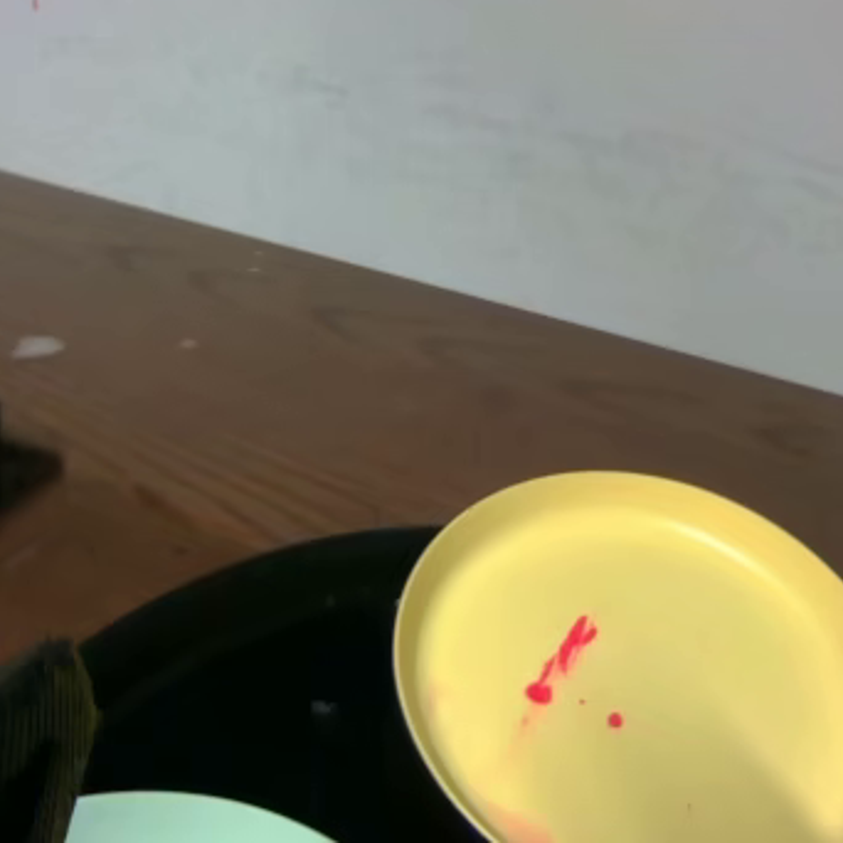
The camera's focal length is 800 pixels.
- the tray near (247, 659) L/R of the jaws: Left.
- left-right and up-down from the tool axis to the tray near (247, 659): 8.2 centimeters left and 14.6 centimeters down.
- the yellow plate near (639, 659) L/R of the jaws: Right.
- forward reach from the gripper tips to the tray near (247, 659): 16.2 centimeters.
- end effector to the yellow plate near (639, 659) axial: 16.8 centimeters.
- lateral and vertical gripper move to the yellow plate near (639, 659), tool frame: 6.8 centimeters right and 15.1 centimeters down.
